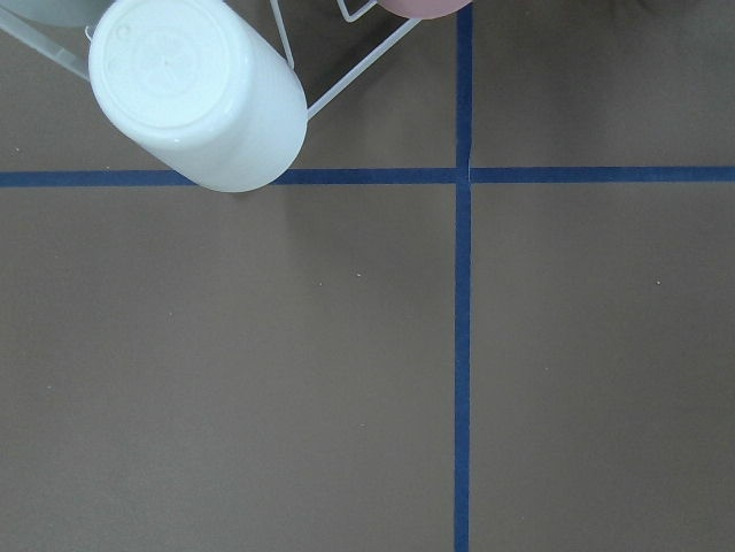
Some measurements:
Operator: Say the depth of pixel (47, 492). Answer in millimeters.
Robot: roughly 362 millimeters
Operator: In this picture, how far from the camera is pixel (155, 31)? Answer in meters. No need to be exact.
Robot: roughly 0.18 meters
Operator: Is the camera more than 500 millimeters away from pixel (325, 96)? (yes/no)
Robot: no
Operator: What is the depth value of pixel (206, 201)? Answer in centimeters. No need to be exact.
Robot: roughly 35 centimeters
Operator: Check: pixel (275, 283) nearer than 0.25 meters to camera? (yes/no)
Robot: no
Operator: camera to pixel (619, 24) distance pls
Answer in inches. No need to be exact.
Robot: roughly 13 inches
